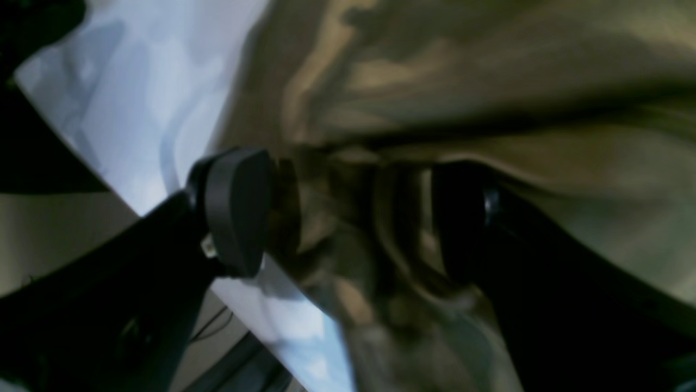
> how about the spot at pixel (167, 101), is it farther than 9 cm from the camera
yep
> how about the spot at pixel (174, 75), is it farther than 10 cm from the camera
yep
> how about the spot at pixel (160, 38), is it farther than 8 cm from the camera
yep
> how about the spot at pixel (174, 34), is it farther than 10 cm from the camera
yep
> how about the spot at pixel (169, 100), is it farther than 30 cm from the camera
nope
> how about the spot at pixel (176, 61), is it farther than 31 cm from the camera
nope
